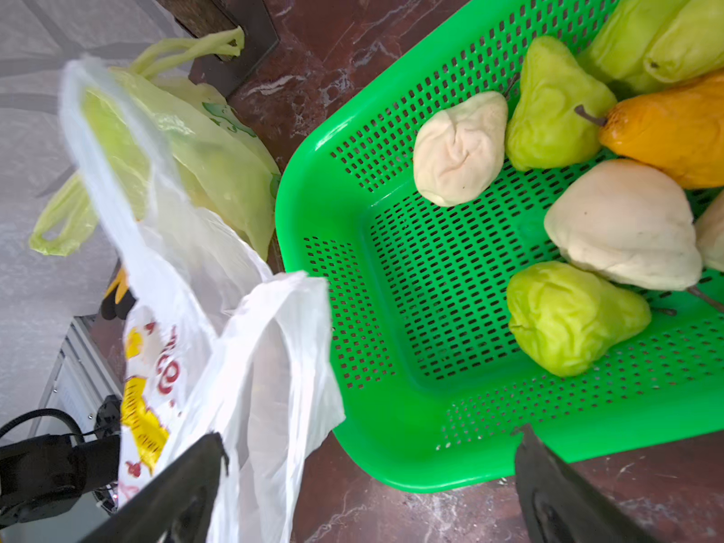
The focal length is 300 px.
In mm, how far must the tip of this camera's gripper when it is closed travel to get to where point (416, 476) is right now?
122

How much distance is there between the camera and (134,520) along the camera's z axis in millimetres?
62

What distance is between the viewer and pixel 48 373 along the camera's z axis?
640 millimetres

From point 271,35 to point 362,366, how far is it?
470 millimetres

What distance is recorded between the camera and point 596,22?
0.228 meters

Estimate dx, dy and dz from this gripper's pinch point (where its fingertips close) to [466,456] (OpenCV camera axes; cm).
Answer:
(6.1, 5.3, 8.7)

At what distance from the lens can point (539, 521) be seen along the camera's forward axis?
0.081 meters

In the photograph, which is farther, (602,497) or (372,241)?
(372,241)

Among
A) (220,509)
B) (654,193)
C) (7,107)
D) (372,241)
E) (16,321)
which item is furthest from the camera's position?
(16,321)

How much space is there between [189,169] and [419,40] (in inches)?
11.05

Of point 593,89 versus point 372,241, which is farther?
point 372,241

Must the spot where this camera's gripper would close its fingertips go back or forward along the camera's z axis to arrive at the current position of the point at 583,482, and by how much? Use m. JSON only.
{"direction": "back", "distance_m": 0.024}

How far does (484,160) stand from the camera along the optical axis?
23.1 cm

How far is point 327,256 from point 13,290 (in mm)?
643

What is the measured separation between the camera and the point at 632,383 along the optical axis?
0.549 feet

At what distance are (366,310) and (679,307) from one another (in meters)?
0.230

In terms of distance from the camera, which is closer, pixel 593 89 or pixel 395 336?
pixel 593 89

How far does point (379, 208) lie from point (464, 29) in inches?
6.31

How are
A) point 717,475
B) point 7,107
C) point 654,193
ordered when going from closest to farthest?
point 654,193 → point 717,475 → point 7,107

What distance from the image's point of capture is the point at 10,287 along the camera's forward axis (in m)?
0.541

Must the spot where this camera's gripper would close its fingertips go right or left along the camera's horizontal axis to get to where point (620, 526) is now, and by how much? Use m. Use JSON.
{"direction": "right", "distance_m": 0.050}

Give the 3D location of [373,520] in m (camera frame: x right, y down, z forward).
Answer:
(0.012, 0.226, 0.296)

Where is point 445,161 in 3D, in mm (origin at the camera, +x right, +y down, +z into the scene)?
(65, -80, 238)

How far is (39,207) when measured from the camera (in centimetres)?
52.7

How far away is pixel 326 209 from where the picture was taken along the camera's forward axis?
0.298 m

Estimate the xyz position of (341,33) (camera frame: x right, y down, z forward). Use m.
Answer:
(-0.026, -0.288, 0.397)

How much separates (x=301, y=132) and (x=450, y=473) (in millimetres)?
387
